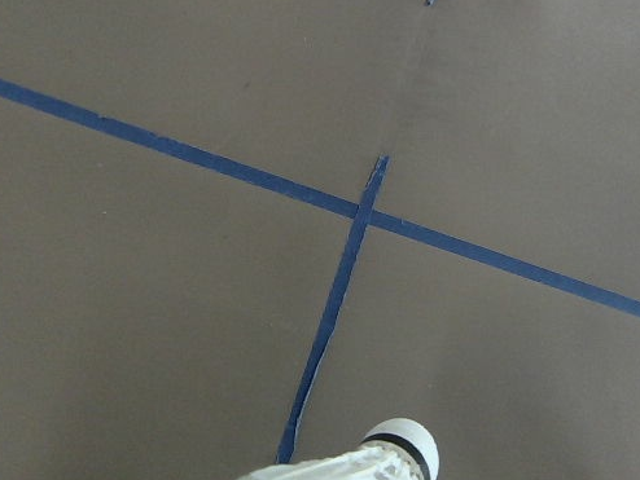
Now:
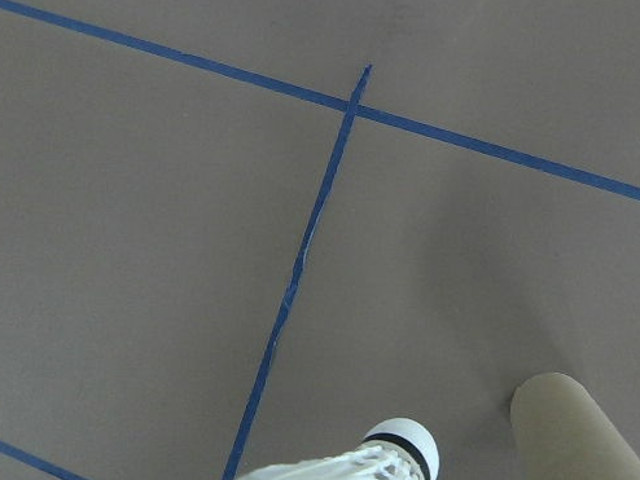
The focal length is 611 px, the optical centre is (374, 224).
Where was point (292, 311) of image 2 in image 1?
out of view
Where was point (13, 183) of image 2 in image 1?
out of view
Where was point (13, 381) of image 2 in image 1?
out of view
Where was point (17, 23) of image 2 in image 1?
out of view
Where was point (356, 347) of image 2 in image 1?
out of view
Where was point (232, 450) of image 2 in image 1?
out of view
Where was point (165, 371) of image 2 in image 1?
out of view
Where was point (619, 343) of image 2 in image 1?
out of view
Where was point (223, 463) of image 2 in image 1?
out of view
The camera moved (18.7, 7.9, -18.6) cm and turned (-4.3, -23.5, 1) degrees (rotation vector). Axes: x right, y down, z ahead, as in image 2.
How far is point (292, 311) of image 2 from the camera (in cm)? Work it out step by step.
In image 1: out of view, so can't triangulate
Estimated depth ~ 50.7 cm
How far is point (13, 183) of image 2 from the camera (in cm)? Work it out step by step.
In image 1: out of view, so can't triangulate
Estimated depth ~ 56.7 cm
